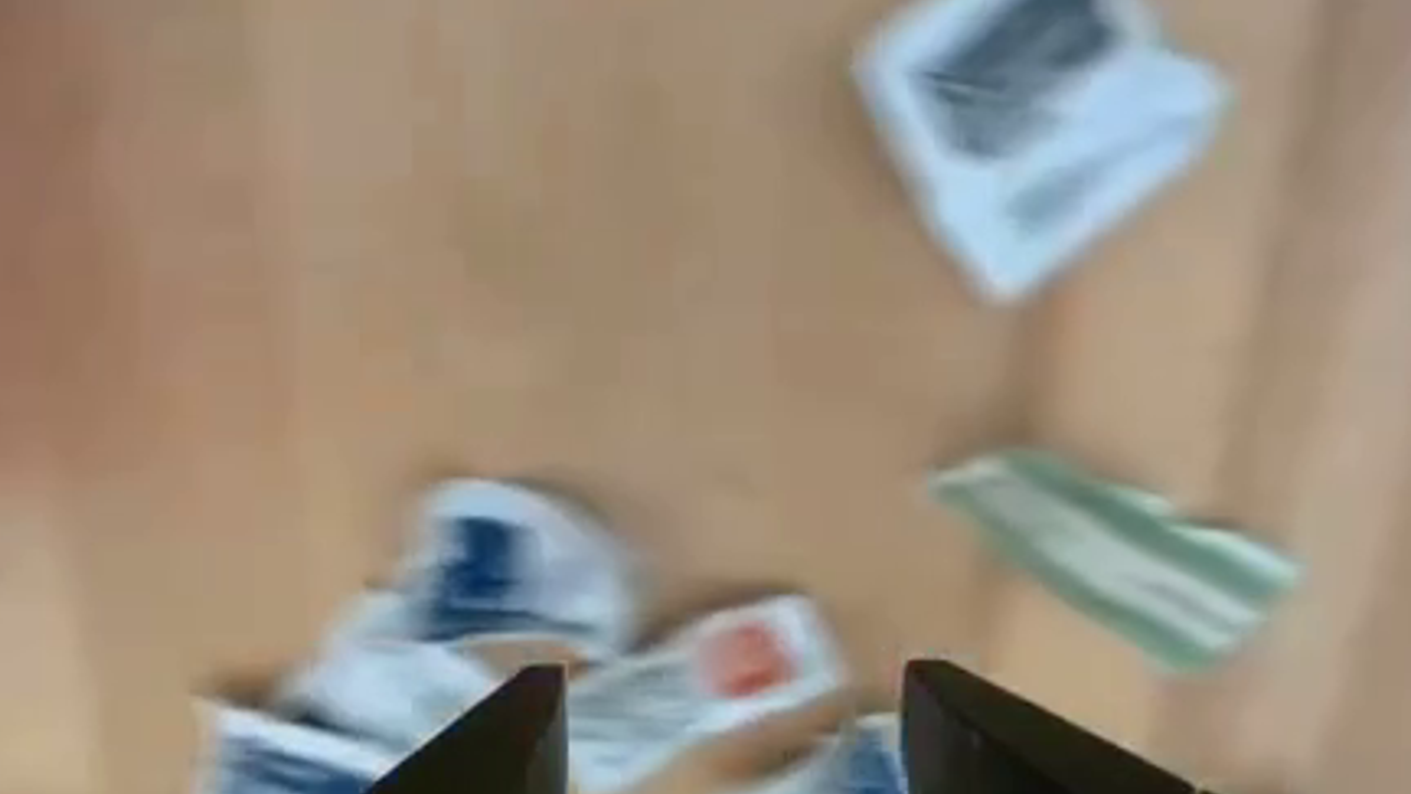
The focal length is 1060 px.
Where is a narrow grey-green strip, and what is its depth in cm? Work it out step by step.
Location: (1112, 557)
Edges: (1071, 601), (1139, 489)
Size in the image = √((1139 - 1071)² + (601 - 489)²) = 131 px
True size ≈ 2.7 cm
Depth = focal length × true size / size in the image = 1060 × 2.7 / 131 = 21.8 cm
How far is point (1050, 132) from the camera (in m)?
0.187
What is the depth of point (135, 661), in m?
0.214
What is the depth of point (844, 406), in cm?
20.7
